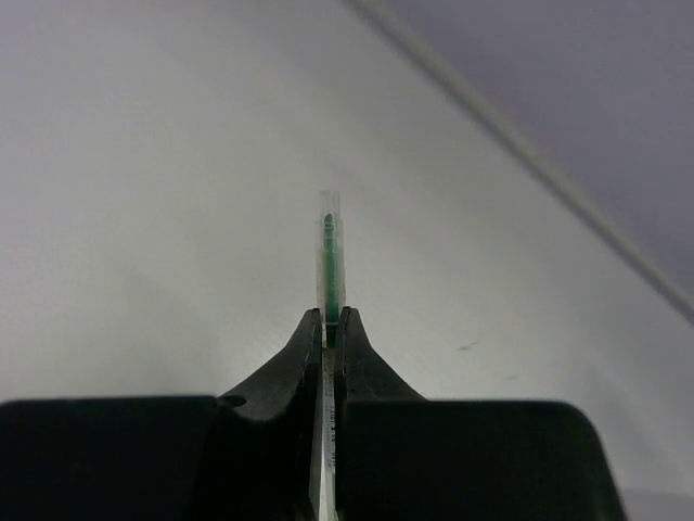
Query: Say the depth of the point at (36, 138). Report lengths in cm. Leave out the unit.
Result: 26.9
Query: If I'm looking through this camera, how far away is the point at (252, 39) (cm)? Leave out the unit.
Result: 35.5
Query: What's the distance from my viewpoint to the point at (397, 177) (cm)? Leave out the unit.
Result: 35.6
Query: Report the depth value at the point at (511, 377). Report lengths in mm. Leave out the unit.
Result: 326
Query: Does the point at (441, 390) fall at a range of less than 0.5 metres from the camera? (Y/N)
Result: Y
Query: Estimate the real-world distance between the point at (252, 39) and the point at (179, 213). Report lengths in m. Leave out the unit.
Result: 0.172
